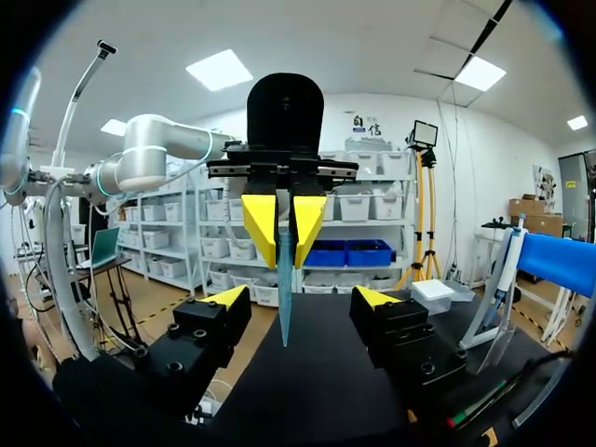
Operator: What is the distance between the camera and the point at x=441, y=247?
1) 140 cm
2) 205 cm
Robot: 2
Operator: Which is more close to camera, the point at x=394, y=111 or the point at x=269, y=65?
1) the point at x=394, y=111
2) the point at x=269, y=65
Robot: 2
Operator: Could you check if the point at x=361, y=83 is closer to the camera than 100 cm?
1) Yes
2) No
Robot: 2
